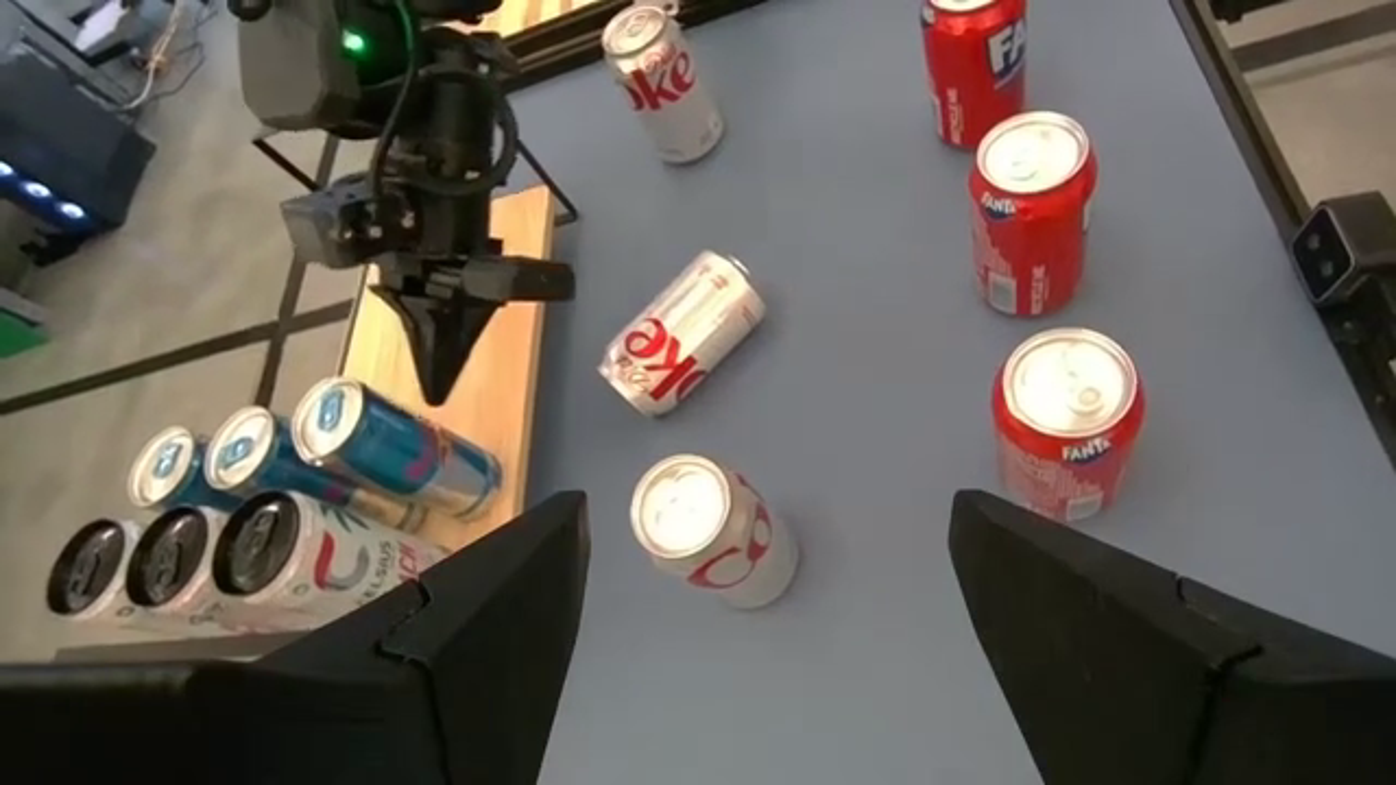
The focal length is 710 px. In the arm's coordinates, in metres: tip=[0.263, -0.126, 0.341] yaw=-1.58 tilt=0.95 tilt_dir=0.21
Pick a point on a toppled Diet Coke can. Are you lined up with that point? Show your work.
Toppled Diet Coke can: pixel (681, 330)
Spot straight below the gripper: (909, 752)
Offset right in the picture ≈ -0.107 m
Offset up in the picture ≈ 0.255 m
Picture right, in the arm's axes = (cos(yaw), sin(yaw)) = (cos(-1.58), sin(-1.58)) = (-0.009, -1.000)
Picture up, in the arm's axes = (-sin(yaw), cos(yaw)) = (1.000, -0.009)
Move = offset right × picture right + offset up × picture up = -0.107 × (-0.009, -1.000) + 0.255 × (1.000, -0.009) = (0.256, 0.105) m
New position = tip + move = (0.263, -0.126) + (0.256, 0.105) = (0.519, -0.021) m
Distance to move = √(0.256² + 0.105²) = 0.277 m
Lined up (within 0.02 m)? 0.277 ≥ 0.02, so no
